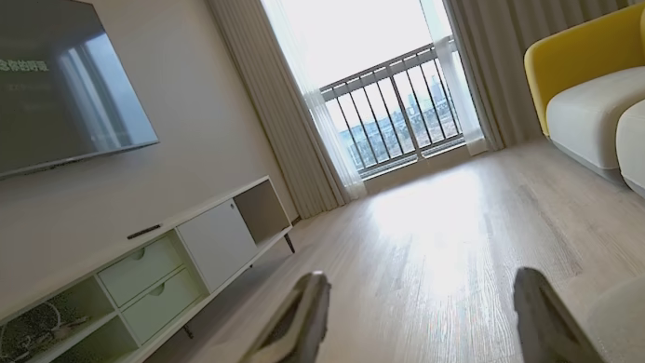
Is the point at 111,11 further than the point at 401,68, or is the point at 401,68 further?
the point at 401,68

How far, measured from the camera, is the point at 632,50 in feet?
6.96

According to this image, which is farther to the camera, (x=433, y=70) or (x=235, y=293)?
(x=433, y=70)

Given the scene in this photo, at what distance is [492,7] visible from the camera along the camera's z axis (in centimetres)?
299.2

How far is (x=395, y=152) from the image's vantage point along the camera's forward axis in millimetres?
3493

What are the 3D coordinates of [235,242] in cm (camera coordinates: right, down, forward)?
(-37.2, 27.2, 212.8)

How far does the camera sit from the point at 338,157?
347.3 centimetres

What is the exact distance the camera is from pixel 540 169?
2181 mm

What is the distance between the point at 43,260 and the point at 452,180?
204.4cm

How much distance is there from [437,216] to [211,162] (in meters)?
1.33

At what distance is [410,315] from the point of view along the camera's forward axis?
1351 mm

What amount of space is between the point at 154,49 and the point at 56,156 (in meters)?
1.08

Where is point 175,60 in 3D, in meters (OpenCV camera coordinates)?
(-0.803, -0.676, 2.844)

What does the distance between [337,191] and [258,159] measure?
1.996ft

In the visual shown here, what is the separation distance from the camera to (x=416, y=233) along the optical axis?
207.9cm

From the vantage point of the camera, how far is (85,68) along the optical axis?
2091mm

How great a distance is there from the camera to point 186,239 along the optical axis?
185.4cm

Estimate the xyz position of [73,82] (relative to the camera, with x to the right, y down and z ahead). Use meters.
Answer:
(-0.937, -0.377, 2.006)

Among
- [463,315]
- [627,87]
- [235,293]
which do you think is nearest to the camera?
[463,315]

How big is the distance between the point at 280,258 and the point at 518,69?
2.00m

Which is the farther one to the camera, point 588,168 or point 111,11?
point 111,11

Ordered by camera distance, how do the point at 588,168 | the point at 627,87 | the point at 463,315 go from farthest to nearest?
1. the point at 588,168
2. the point at 627,87
3. the point at 463,315

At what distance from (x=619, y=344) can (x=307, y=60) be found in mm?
3310
